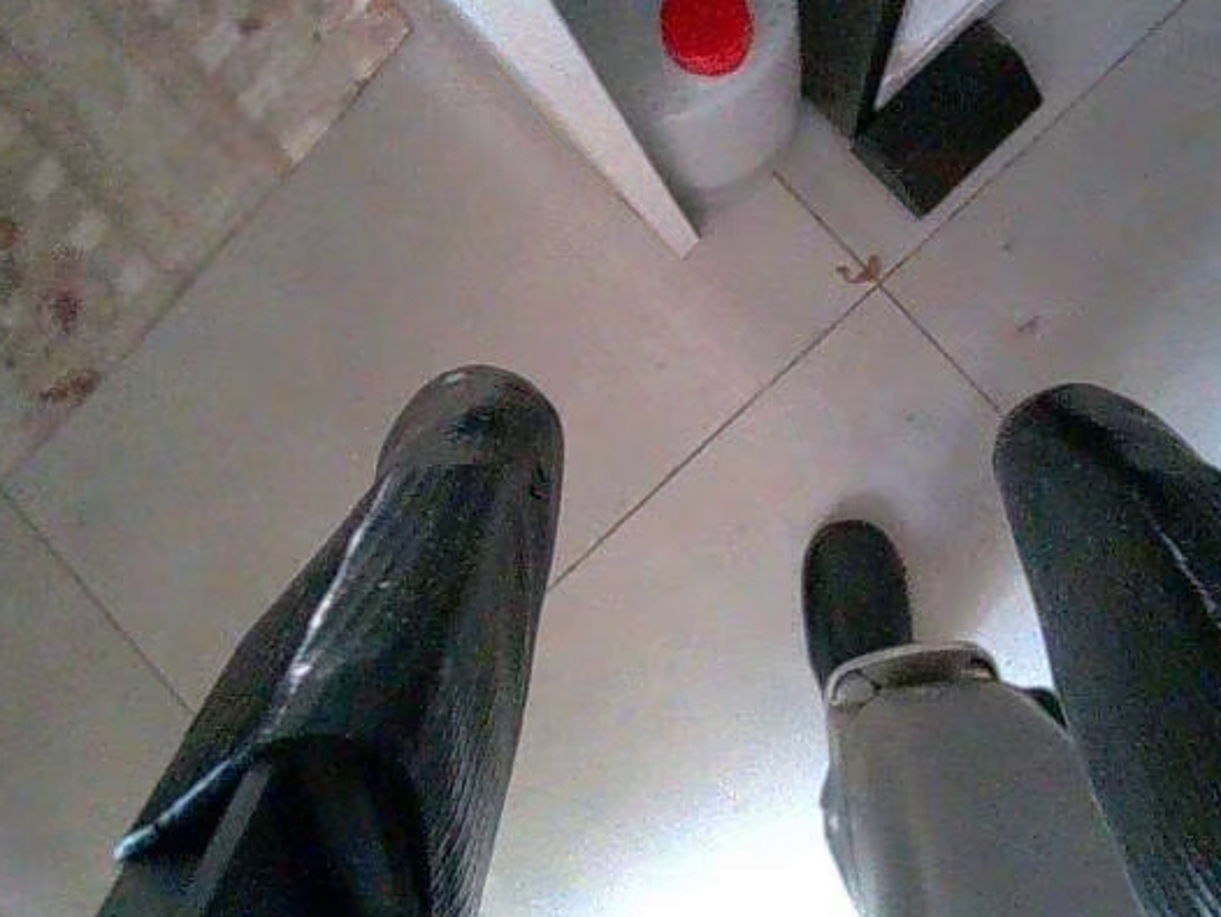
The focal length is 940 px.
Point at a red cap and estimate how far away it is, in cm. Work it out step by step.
Location: (706, 56)
Edges: (660, 25), (753, 25)
Span in pixels = 753 − 660 = 93 px
Actual span ≈ 4.4 cm
Distance = focal length × actual span ÷ span in pixels = 940 × 4.4 ÷ 93 = 44.5 cm
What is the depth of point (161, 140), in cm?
71.8
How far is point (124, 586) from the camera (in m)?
0.712
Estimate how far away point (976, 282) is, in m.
0.649
